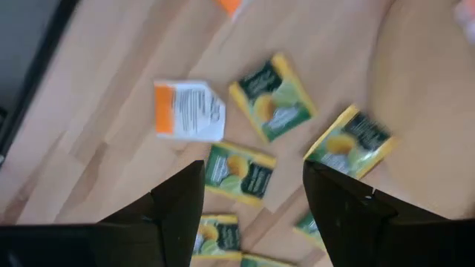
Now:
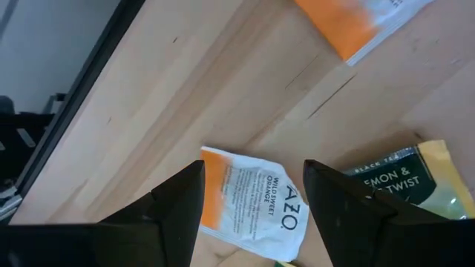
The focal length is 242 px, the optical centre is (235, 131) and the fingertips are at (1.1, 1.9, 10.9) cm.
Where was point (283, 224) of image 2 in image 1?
[211, 118]
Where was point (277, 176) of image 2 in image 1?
[204, 90]
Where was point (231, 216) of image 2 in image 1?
[180, 121]
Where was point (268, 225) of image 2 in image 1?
[203, 121]
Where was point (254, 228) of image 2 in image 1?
[195, 125]
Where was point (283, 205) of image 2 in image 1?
[210, 108]
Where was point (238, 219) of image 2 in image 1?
[185, 122]
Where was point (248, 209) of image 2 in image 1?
[190, 114]
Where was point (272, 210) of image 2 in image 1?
[204, 112]
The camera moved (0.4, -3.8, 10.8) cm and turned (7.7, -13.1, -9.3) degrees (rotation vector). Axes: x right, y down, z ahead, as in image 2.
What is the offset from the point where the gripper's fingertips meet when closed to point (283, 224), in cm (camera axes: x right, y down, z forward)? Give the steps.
Match in image 1: (211, 118)
Lens distortion: small
With the camera's turn undone = (211, 118) rotated by (-7.7, 13.1, 9.3) degrees = (266, 151)
Parallax in y = 151 - 224 = -73 px
Pixels from centre = 151 - 131 = 20 px
Depth = (focal length * move down - pixels from centre * move ahead) / parallax = (242 * (-3.8) - 20 * 10.8) / (-73) = (-919.6 - 216) / (-73) = -1135.6 / (-73) = 15.6 cm
Right of the camera = (x - centre x) * depth / focal length = (283 - 235) * 15.6 / 242 = 3.1 cm
Down from the camera = (y - centre y) * depth / focal length = (224 - 131) * 15.6 / 242 = 6.0 cm
From the fingertips = (right, down, depth) - fingertips = (3.1, 6.0, 15.6) - (1.1, 1.9, 10.9) = (2.0, 4.1, 4.7) cm
If I closed now, would that point be between the fingertips? no
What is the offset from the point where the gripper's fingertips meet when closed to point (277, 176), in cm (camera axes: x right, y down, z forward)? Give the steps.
Match in image 1: (204, 90)
Lens distortion: small
With the camera's turn undone = (204, 90) rotated by (-7.7, 13.1, 9.3) degrees = (264, 123)
Parallax in y = 123 - 176 = -53 px
Pixels from centre = 123 - 131 = -8 px
Depth = (focal length * move down - pixels from centre * move ahead) / parallax = (242 * (-3.8) - (-8) * 10.8) / (-53) = (-919.6 - (-86.4)) / (-53) = -833.2 / (-53) = 15.7 cm
Right of the camera = (x - centre x) * depth / focal length = (277 - 235) * 15.7 / 242 = 2.7 cm
Down from the camera = (y - centre y) * depth / focal length = (176 - 131) * 15.7 / 242 = 2.9 cm
From the fingertips = (right, down, depth) - fingertips = (2.7, 2.9, 15.7) - (1.1, 1.9, 10.9) = (1.6, 1.0, 4.8) cm
If I closed now, would that point be between the fingertips? no
